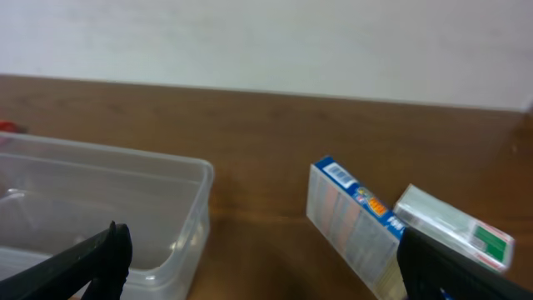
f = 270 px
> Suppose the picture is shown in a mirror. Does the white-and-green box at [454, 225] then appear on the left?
Yes
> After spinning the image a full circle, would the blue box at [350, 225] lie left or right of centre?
Right
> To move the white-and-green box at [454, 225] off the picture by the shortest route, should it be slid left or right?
Right
